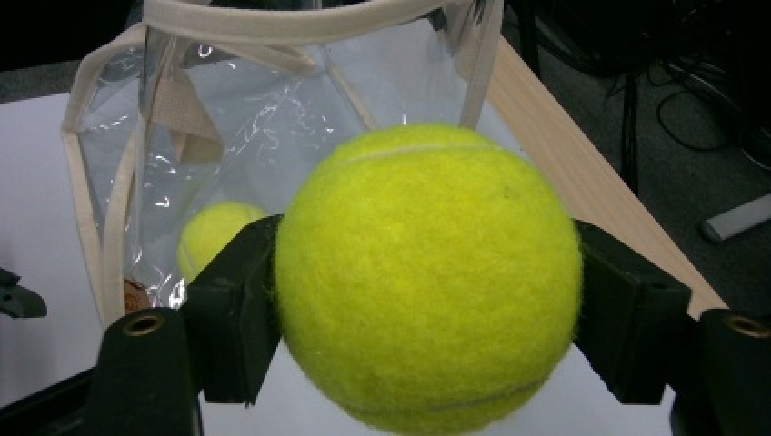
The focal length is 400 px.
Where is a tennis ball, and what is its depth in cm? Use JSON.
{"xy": [430, 271], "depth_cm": 6.4}
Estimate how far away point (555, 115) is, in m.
0.439
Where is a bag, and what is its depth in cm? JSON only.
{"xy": [222, 95], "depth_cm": 37.2}
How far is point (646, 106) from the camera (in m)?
1.370
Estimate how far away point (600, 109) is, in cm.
134.7
